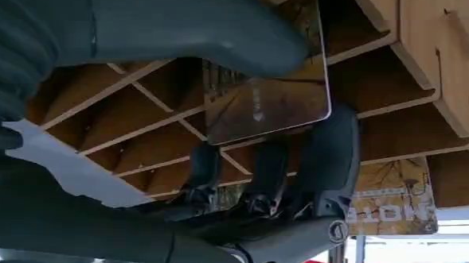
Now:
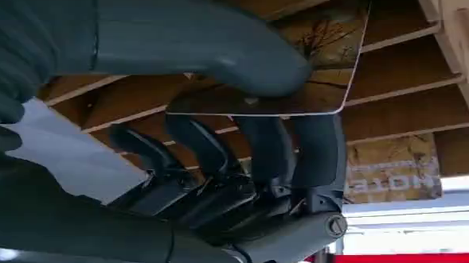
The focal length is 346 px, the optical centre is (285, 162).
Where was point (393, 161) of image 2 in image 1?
[383, 188]
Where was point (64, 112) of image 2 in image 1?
[60, 136]
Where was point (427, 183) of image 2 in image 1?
[420, 215]
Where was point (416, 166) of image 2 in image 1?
[408, 195]
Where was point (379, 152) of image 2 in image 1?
[370, 179]
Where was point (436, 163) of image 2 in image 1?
[430, 192]
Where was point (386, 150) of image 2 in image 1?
[378, 177]
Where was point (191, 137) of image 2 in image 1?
moved
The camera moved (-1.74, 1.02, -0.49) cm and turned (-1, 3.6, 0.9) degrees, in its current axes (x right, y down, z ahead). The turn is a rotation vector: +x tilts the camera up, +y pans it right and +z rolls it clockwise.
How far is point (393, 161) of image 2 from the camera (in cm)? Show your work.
Match in image 1: (383, 188)
Lens distortion: small
With the camera's turn undone = (383, 188) rotated by (1, -3.6, -0.9) degrees = (360, 180)
Parallax in x = 360 - 393 = -33 px
Pixels from centre = 360 - 285 = 75 px
Depth = (focal length · move right - pixels from centre · move ahead) / parallax = (346 · (-1.74) - 75 · (-0.49)) / (-33) = (-602.04 - (-36.75)) / (-33) = -565.29 / (-33) = 17.1 cm
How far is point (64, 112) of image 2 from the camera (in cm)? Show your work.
Match in image 1: (60, 136)
Lens distortion: small
With the camera's turn undone = (60, 136) rotated by (1, -3.6, -0.9) degrees = (27, 132)
Parallax in x = 27 - 64 = -37 px
Pixels from centre = 27 - 285 = -258 px
Depth = (focal length · move right - pixels from centre · move ahead) / parallax = (346 · (-1.74) - (-258) · (-0.49)) / (-37) = (-602.04 - 126.42) / (-37) = -728.46 / (-37) = 19.7 cm
